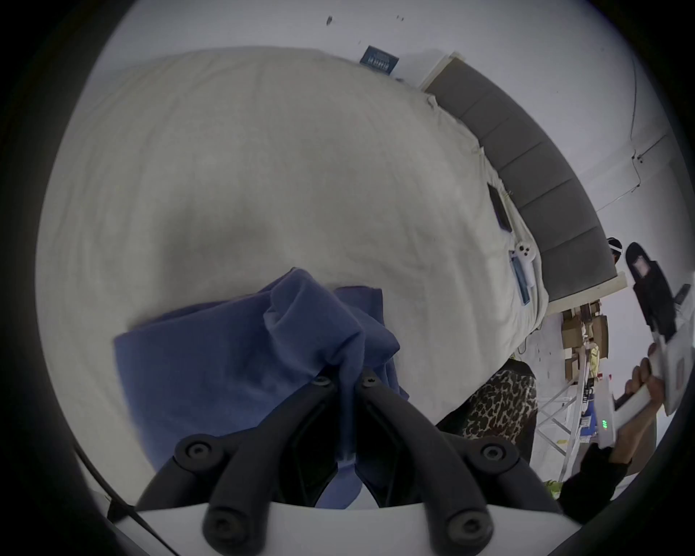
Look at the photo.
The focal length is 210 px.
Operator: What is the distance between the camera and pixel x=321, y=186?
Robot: 9.3 inches
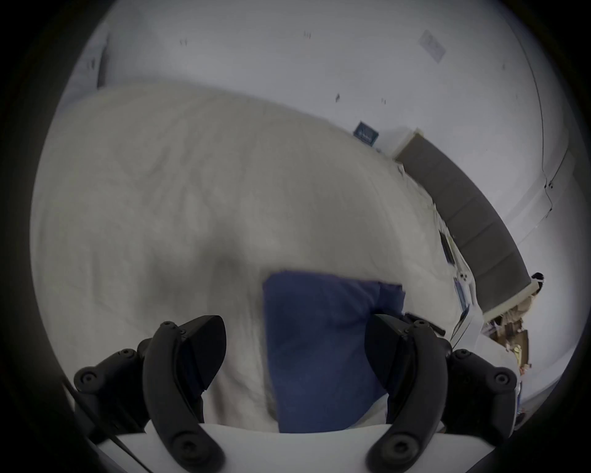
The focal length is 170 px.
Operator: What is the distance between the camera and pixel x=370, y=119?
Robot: 35.8 inches
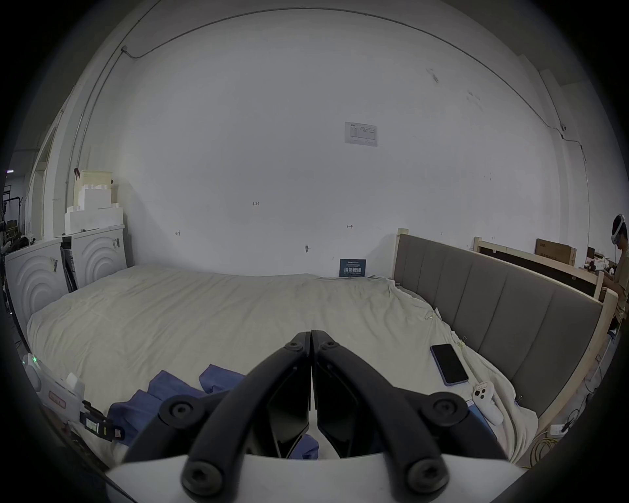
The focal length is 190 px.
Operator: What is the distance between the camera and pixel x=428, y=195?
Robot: 45.0 inches
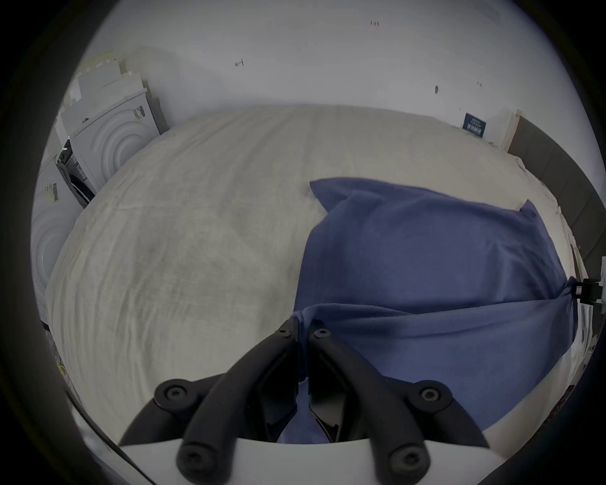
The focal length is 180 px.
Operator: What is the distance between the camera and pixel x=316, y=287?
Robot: 5.7 inches
